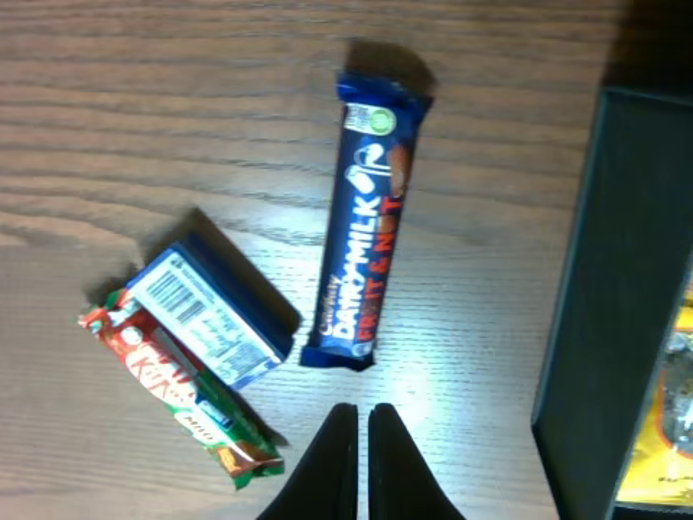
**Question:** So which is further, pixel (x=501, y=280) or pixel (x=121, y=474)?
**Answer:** Pixel (x=121, y=474)

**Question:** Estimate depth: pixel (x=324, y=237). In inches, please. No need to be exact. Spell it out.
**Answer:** Nine inches

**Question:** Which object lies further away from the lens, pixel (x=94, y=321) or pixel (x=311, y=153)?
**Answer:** Pixel (x=94, y=321)

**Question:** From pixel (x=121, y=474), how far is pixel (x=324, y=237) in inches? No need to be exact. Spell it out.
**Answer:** Nine inches

